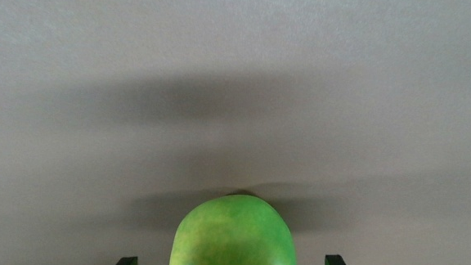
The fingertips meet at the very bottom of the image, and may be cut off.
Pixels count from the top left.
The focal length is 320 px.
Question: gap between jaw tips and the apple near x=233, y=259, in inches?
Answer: about 0.2in

